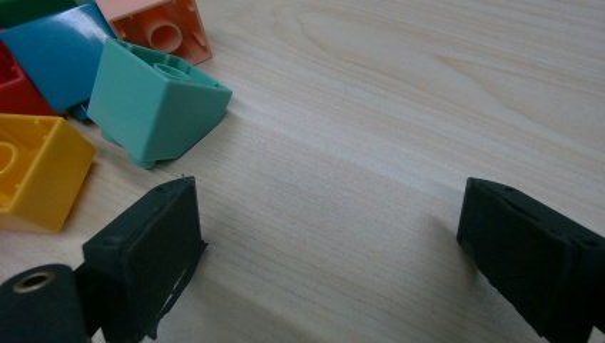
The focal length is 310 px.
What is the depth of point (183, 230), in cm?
7.7
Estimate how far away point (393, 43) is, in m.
0.146
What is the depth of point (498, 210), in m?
0.073
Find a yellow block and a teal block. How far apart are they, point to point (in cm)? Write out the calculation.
Yellow block: pixel (47, 153), depth ≈ 9.1 cm
Teal block: pixel (159, 103), depth ≈ 9.5 cm
Offset in the image plane ≈ 3.5 cm
Depth offset = 9.5 - 9.1 = 0.4 cm
Total distance = sqrt(offset in the image plane^2 + depth offset^2) = sqrt(3.5^2 + 0.4^2) = 3.5 cm
